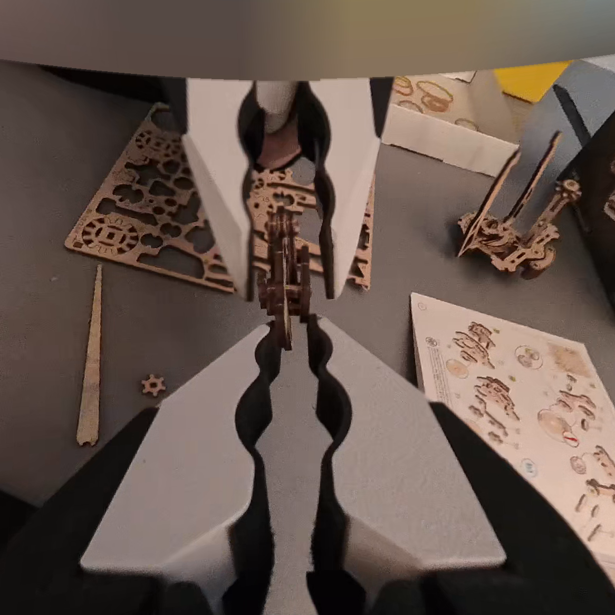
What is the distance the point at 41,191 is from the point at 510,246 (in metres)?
0.322

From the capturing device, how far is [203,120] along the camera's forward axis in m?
0.167

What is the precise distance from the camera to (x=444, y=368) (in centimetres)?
25.6

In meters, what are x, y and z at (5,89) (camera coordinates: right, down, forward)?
(-0.210, -0.147, 0.312)

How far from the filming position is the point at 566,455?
23.5 centimetres

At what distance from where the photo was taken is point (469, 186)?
0.411 meters

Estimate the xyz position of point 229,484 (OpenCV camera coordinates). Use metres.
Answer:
(-0.014, 0.032, 0.073)

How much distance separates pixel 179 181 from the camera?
30.5cm

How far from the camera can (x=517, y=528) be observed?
65mm

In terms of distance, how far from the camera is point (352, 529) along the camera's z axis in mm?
65

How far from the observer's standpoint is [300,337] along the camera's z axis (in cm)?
25.4

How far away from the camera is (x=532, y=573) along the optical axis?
58 millimetres

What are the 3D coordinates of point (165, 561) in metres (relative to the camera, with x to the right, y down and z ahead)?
(-0.022, 0.039, 0.059)
